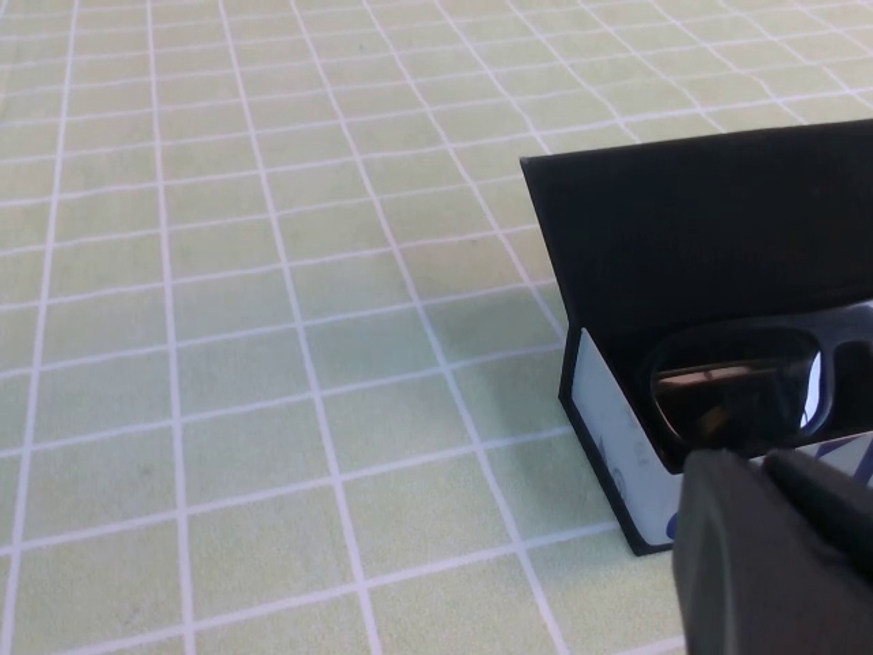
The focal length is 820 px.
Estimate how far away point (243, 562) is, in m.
0.246
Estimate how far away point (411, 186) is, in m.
0.400
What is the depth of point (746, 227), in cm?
25.9
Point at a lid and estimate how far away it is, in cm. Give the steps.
Pixel: (741, 224)
Opposite edges: (696, 137), (718, 318)
Span in pixels = √((718 - 696)² + (318 - 137)²) = 182 px
True span ≈ 5.6 cm
Distance = focal length · true span / span in pixels = 820 · 5.6 / 182 = 25.2 cm
